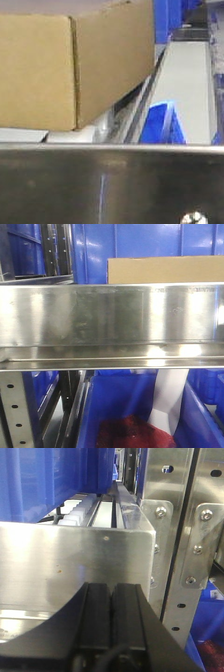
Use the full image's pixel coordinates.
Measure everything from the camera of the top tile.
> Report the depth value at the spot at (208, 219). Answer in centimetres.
18.8cm
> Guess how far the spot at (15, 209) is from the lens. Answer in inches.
7.8in
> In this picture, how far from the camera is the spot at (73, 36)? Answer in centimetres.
26.0cm
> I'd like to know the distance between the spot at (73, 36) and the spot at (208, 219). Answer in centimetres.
11.1cm
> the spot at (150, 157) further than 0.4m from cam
No
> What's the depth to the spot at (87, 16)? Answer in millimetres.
275mm
